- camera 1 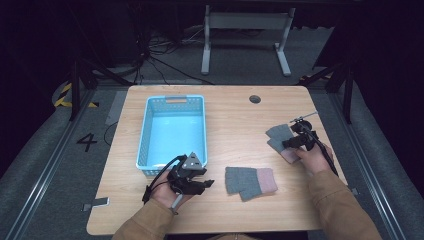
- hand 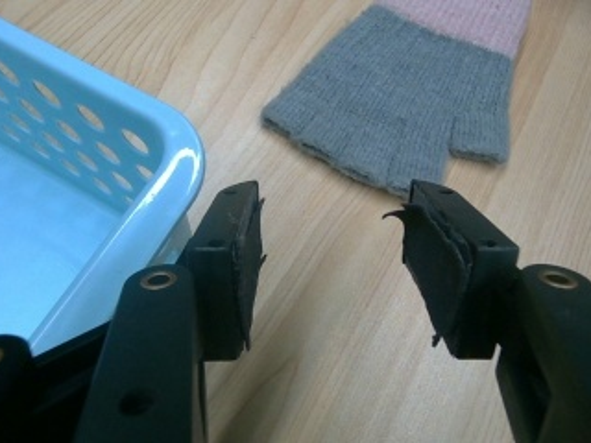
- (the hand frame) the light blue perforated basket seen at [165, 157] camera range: 3.5 inches
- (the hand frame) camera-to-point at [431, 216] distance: 3.6 inches
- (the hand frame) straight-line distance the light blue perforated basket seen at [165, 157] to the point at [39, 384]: 1.9 inches
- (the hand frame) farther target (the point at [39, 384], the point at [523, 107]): the point at [523, 107]
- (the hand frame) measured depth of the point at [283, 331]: 6.1 inches
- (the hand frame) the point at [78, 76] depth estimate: 3.8 inches
